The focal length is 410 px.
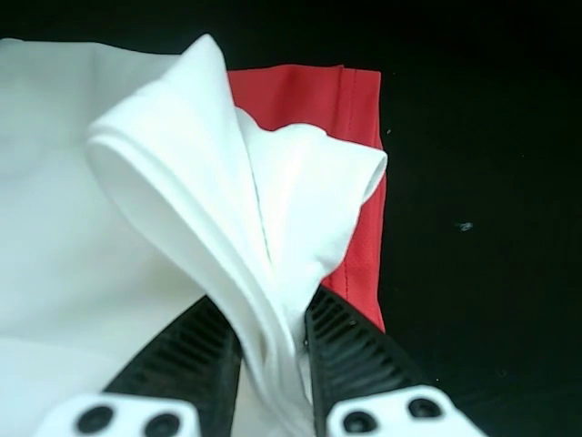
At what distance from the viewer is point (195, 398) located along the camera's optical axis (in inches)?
3.27

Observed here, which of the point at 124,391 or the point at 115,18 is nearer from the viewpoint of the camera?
the point at 124,391

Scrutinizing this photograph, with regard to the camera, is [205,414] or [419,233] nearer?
[205,414]

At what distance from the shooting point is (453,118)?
0.828 feet

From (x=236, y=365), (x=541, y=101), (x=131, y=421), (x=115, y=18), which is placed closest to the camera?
(x=131, y=421)

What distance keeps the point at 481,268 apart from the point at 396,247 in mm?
57

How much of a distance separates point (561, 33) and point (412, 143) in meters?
0.143

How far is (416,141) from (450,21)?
0.272ft

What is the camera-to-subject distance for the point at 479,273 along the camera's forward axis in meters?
0.246

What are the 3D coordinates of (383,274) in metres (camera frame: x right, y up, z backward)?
(0.055, -0.035, -0.232)

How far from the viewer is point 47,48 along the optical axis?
19.5 centimetres

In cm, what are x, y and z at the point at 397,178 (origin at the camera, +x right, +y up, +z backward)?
(6.5, 1.9, -24.0)

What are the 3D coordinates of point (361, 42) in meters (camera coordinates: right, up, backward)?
(0.044, 0.099, -0.243)

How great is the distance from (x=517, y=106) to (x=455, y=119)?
4.7 cm

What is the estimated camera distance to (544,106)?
26.9 cm

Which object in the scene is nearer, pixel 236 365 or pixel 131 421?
pixel 131 421

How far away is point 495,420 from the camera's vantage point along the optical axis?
24.0 centimetres

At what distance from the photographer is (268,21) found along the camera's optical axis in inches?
9.05

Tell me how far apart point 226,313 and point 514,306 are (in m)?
0.210

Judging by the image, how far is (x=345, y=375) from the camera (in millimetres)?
88

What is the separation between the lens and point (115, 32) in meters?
0.207

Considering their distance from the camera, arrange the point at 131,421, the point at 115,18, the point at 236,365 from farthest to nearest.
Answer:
the point at 115,18, the point at 236,365, the point at 131,421

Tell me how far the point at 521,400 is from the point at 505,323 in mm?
46
